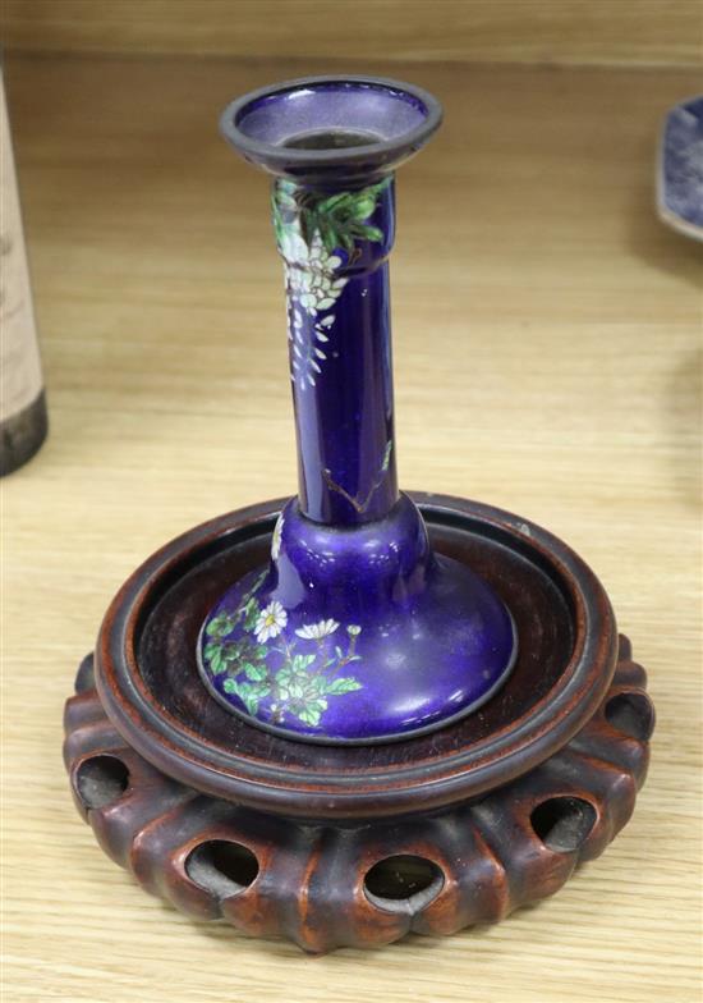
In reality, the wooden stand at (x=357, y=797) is 16.1 centimetres wide.
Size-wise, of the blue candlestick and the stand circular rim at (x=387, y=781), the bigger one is the blue candlestick.
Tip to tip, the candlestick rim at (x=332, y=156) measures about 5.6 centimetres.
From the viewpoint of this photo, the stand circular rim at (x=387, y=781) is 63.1 centimetres away.
